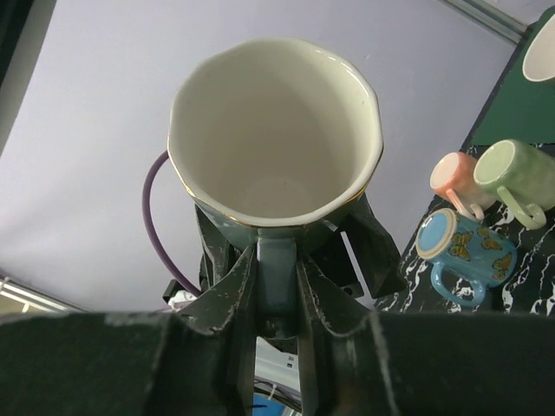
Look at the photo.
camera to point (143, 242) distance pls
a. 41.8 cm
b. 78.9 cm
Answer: b.
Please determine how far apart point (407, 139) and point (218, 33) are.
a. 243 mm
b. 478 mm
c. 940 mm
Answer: b.
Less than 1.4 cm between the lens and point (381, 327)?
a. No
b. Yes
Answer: a.
